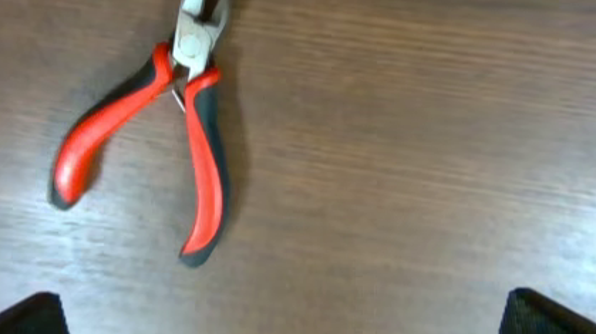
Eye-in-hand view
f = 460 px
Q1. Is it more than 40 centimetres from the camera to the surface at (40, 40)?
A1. no

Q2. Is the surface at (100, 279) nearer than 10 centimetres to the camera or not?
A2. no

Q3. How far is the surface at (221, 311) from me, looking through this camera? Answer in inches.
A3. 8.3 inches

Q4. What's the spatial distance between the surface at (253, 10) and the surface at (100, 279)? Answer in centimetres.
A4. 14.2 centimetres

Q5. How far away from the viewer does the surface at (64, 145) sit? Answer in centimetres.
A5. 16.7 centimetres

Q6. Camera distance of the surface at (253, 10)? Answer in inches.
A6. 5.9 inches

